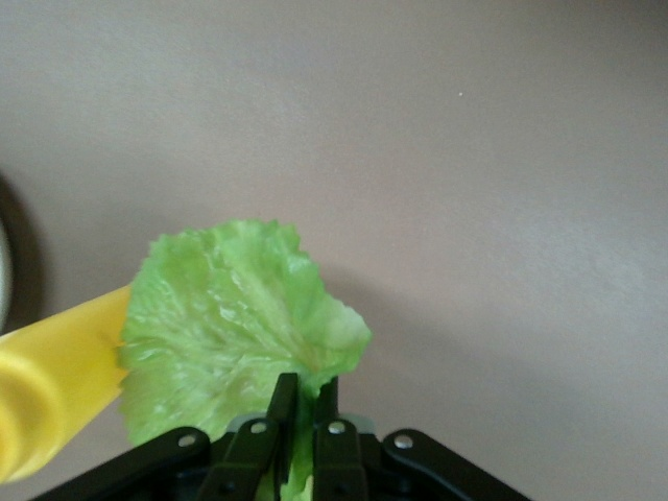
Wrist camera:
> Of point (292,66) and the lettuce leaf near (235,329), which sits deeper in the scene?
point (292,66)
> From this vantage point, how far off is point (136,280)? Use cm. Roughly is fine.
~18 cm
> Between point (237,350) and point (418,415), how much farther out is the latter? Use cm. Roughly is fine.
~9 cm
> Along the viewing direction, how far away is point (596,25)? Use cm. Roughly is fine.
~24 cm
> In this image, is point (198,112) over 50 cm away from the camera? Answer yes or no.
no
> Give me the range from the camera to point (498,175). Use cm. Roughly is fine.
~25 cm
